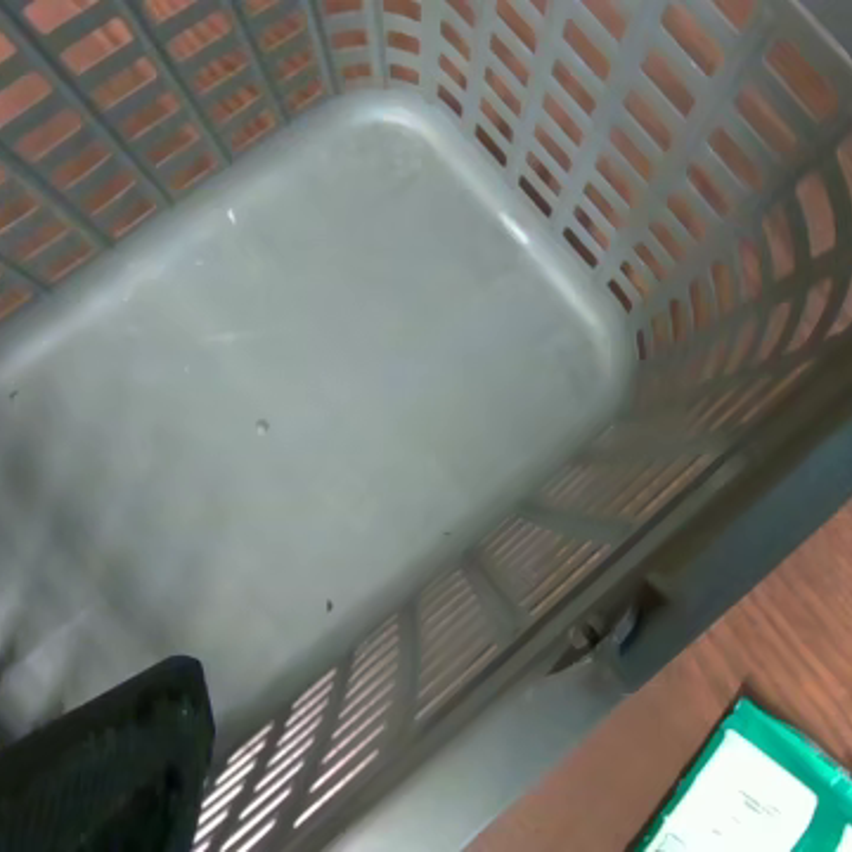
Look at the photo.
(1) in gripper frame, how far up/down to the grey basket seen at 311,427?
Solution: down 0.107 metres
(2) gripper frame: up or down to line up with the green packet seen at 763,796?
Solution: down
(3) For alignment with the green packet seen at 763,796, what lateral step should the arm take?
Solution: right 0.119 metres
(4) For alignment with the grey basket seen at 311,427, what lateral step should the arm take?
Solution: left 0.121 metres
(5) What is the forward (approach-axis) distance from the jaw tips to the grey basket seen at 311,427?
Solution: 0.294 metres
